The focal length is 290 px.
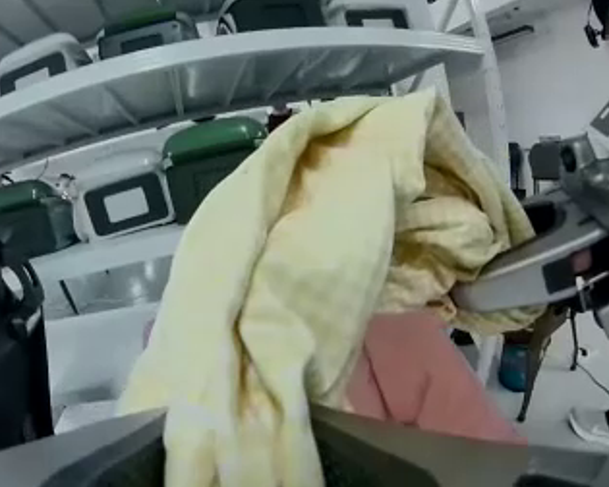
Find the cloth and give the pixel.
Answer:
(267, 395)

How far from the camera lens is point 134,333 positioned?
0.893 metres

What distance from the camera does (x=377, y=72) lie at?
1.050 metres

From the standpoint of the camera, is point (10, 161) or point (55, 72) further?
point (10, 161)

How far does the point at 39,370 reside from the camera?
1.432ft

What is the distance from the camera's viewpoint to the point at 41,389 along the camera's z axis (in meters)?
0.438

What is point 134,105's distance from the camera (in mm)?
774

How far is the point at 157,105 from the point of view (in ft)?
2.833

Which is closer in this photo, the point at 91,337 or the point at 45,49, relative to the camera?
the point at 45,49

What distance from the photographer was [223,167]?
26.97 inches

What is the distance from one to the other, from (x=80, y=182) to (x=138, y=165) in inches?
7.02

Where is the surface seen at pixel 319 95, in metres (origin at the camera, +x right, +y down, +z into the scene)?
(0.088, -0.642, 1.228)

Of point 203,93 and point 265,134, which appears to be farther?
point 203,93

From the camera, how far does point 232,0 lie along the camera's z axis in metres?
0.631

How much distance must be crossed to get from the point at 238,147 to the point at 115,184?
37.0 centimetres

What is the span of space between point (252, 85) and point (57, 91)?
25.43 inches

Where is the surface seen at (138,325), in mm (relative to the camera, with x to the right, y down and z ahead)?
(-618, 318, 956)
